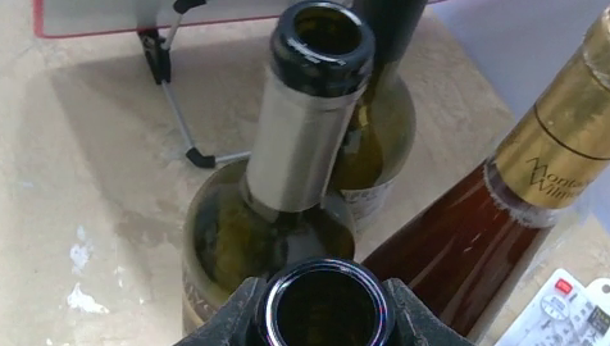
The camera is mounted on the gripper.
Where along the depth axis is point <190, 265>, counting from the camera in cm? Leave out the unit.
22.9

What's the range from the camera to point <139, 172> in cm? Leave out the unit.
45.9

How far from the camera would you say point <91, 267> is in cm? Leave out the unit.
40.3

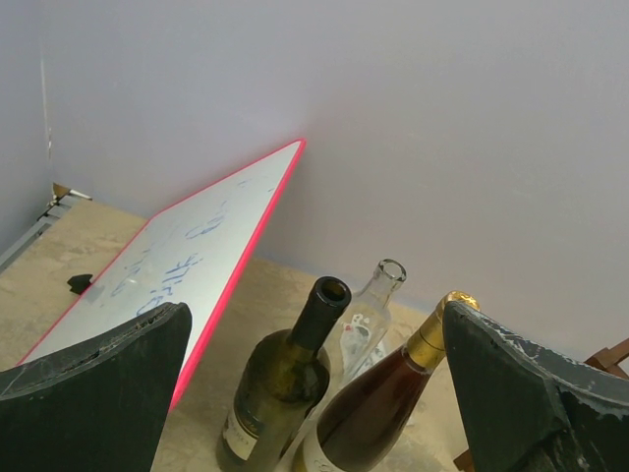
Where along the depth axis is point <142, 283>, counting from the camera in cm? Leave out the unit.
44.6

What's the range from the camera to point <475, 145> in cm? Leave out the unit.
53.9

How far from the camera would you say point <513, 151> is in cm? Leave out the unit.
53.5

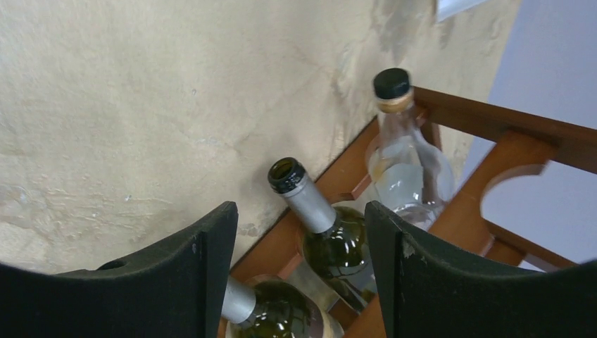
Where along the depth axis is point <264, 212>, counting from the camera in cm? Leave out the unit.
27.4

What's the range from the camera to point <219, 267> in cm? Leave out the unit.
11.6

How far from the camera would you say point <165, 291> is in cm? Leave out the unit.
7.1

